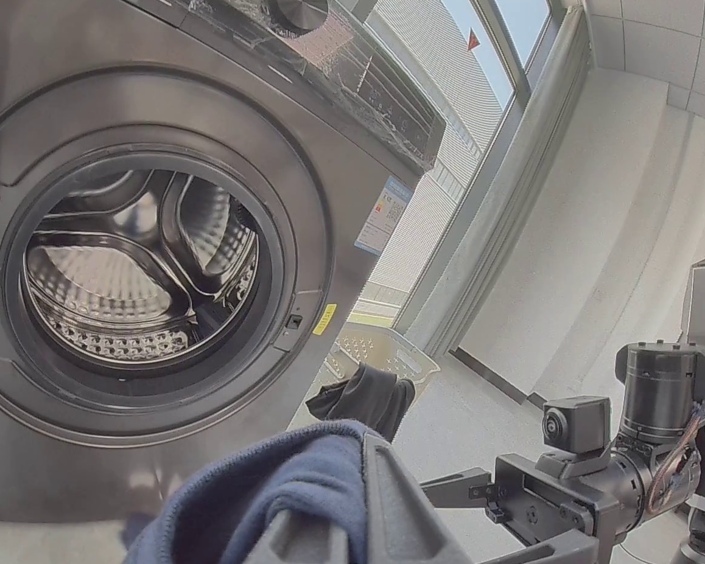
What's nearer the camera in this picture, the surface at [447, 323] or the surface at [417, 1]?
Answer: The closer one is the surface at [417, 1].
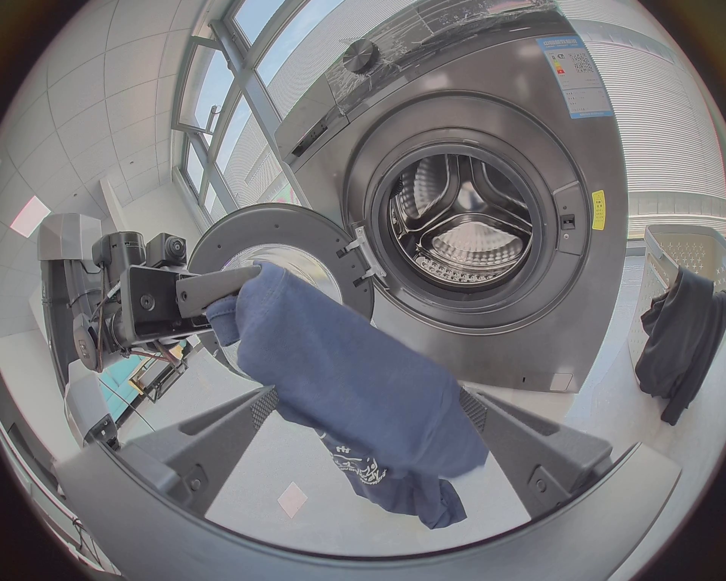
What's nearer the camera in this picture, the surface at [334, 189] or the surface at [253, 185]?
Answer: The closer one is the surface at [334, 189].
